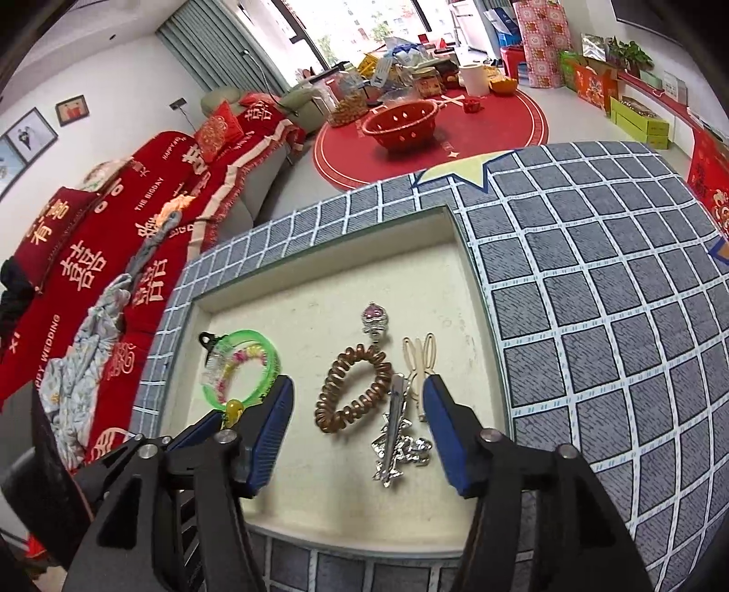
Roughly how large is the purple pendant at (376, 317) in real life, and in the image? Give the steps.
True size ≈ 2.1 cm
Edges: (365, 333), (384, 308)
Size in the image = √((384 − 365)² + (333 − 308)²) = 31 px
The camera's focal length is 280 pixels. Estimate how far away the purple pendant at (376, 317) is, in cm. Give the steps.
Distance = focal length × true size / size in the image = 280 × 2.1 / 31 = 19.0 cm
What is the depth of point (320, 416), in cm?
16.2
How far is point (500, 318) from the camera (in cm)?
16.2
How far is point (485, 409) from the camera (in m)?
0.138
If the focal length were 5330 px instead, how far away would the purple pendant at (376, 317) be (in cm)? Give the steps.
Distance = focal length × true size / size in the image = 5330 × 2.1 / 31 = 361.1 cm
